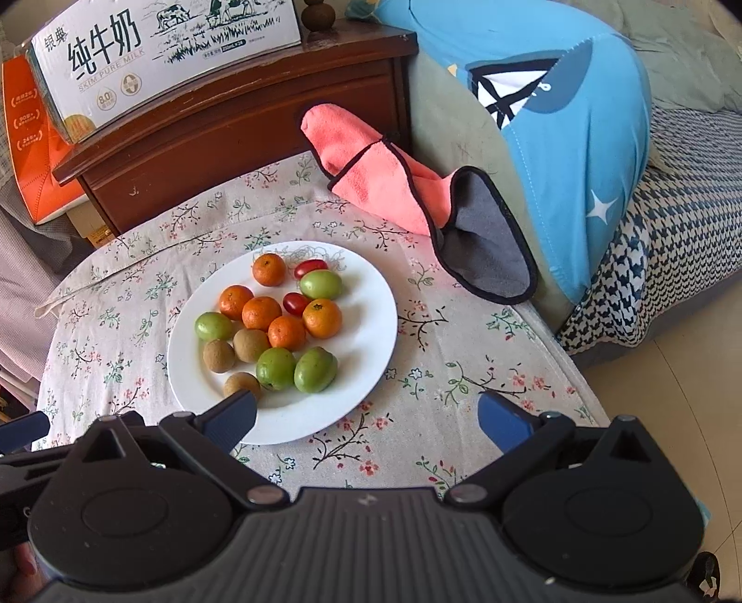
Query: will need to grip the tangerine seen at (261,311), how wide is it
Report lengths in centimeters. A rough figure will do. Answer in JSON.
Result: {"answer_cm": 3}
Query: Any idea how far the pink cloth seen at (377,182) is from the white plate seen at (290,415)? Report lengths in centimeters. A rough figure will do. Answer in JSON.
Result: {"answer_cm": 28}
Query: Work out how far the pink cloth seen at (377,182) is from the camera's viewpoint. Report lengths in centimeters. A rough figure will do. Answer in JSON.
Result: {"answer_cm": 39}
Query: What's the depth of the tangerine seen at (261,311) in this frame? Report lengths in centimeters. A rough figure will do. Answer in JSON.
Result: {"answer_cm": 28}
